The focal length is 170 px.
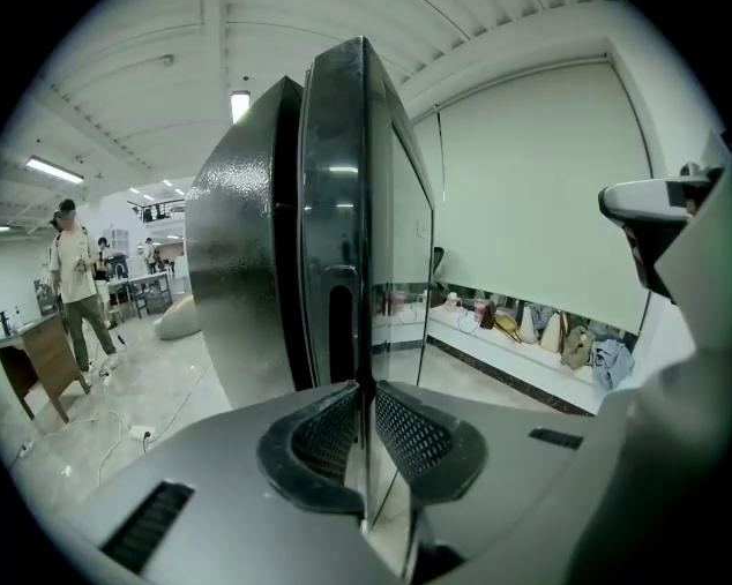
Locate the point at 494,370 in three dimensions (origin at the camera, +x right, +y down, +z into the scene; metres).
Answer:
(1.038, 0.635, 1.147)

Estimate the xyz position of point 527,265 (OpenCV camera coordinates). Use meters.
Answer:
(1.229, -0.205, 1.043)

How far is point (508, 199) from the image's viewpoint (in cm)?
105.4

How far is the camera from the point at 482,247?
134.2 centimetres

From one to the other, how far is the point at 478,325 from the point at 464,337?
17.5 centimetres

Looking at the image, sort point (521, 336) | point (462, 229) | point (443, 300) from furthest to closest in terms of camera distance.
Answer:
point (443, 300) > point (462, 229) > point (521, 336)

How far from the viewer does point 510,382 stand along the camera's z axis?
1012mm

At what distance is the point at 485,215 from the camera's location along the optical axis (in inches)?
49.27

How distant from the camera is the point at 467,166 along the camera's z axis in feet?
4.14

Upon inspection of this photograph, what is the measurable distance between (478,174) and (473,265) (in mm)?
828

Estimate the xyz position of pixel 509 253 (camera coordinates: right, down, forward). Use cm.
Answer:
(114.9, -31.7, 114.6)

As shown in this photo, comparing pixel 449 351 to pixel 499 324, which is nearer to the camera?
pixel 499 324

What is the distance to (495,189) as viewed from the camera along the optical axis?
111.7 centimetres

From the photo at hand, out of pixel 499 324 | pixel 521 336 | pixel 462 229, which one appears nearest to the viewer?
pixel 521 336

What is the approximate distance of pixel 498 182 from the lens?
3.560 feet

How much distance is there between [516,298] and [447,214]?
1012 mm

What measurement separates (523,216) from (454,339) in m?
1.20

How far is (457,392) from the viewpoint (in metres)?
1.12

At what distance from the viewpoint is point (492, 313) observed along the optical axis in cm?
119.2

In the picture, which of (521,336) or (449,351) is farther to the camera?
(449,351)

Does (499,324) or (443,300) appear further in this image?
(443,300)

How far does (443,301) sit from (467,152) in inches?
57.82

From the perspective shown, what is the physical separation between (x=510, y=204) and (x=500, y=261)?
0.47 meters
